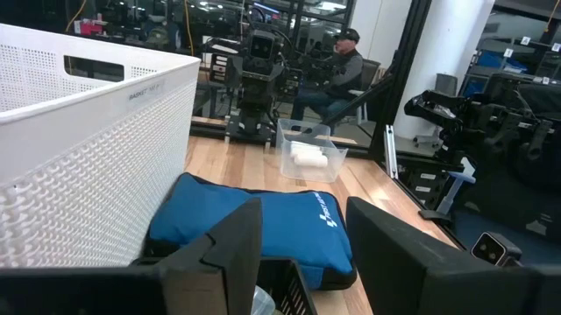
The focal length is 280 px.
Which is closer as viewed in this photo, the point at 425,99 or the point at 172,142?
the point at 172,142

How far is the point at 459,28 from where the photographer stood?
3.828 metres

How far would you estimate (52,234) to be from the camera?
0.414 ft

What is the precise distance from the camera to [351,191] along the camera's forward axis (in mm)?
604

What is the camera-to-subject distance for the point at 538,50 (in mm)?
3683

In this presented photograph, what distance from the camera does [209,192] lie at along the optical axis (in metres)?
0.373

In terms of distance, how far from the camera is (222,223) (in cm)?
8.0

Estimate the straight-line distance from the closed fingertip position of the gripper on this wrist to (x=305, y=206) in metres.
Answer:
0.268

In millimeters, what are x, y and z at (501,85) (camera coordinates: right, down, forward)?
(596, -205, 763)

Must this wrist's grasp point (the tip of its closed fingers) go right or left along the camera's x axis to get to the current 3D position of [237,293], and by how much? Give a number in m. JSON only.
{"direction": "left", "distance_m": 0.021}

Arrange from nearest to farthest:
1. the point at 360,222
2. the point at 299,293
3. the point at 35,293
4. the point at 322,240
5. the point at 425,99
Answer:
1. the point at 35,293
2. the point at 360,222
3. the point at 299,293
4. the point at 322,240
5. the point at 425,99

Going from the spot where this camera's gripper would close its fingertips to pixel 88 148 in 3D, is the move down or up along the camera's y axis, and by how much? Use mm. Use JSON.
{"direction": "up", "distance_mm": 25}

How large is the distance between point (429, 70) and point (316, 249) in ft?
15.010

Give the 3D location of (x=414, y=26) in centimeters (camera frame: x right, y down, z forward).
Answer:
(32.4, -33.0, 69.2)

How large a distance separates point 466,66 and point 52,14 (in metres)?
5.651

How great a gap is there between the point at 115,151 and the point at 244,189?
10.36 inches

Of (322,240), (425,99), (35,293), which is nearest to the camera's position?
(35,293)

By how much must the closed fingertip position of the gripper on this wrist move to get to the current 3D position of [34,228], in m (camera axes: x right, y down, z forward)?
(-0.110, 0.009, 0.004)

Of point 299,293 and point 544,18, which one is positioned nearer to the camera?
point 299,293

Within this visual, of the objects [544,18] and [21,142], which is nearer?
[21,142]

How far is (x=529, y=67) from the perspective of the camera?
376.4 centimetres

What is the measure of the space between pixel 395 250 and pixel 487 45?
502.1 centimetres

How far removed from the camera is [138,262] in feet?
0.837

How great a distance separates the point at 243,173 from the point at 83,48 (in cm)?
33.6

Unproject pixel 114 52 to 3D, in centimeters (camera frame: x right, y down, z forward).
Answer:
(-23.4, -15.1, 39.1)

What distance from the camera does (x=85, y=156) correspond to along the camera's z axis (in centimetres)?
14.1

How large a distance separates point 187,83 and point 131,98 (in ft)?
0.566
